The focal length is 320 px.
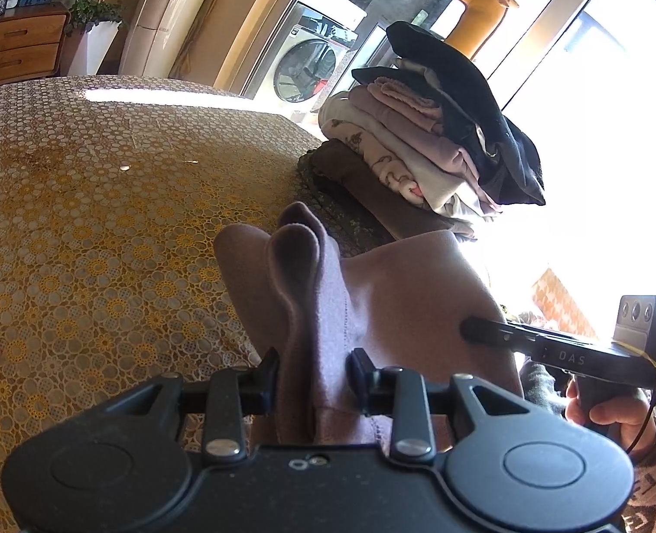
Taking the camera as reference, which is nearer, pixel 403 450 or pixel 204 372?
pixel 403 450

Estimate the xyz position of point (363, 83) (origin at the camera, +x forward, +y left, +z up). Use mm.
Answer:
(456, -58, 291)

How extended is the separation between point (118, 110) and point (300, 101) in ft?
6.093

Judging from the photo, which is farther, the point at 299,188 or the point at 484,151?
the point at 299,188

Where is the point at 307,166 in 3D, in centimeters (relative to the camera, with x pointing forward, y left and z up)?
(50.8, 3.3, 16.3)

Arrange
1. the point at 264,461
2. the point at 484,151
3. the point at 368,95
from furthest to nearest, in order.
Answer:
the point at 368,95, the point at 484,151, the point at 264,461

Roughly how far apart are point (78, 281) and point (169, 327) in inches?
3.58

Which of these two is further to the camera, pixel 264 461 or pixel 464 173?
pixel 464 173

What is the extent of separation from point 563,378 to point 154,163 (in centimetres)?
77.3

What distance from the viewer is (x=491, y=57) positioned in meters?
0.859

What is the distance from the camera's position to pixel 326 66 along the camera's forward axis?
1.907m

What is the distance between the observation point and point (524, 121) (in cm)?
97.4

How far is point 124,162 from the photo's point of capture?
320mm

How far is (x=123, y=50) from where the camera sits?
115.3 cm

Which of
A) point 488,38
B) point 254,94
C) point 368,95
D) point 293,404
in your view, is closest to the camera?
point 293,404

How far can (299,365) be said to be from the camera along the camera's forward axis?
131 millimetres

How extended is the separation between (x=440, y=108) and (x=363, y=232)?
20.3 centimetres

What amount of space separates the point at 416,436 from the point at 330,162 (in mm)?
435

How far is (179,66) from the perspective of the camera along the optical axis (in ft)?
4.756

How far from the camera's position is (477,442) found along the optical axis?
6.1 cm

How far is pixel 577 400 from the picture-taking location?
199 millimetres

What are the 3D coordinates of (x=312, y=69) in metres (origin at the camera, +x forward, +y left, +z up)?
(1.818, 0.094, 1.280)

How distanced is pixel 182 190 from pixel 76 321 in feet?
0.673
